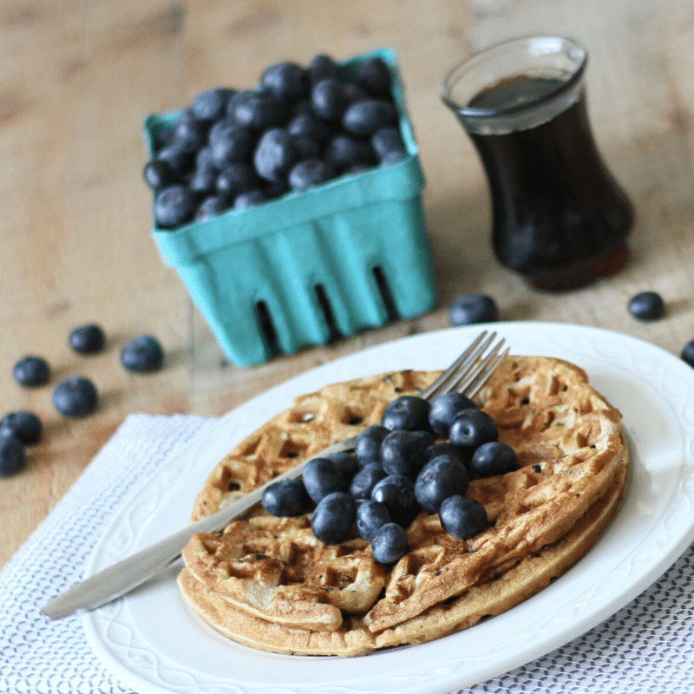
Pick the nearer of the waffle at (439, 565) and the teal berry basket at (308, 254).
The waffle is in front.
how far away is the pile of blueberry at (271, 138) from the camera in this shot
(in m)
Somewhere near 0.625m.
Find the depth of the silver fork at (173, 546). (in m)
Around 0.495m.
Is it the blueberry at (334, 518) or the glass jar of syrup at (542, 161) that's closer to the camera?
The blueberry sits closer.
Of the point at (215, 387) and the point at (164, 499), which lies nearer to the camera?
Should be the point at (164, 499).
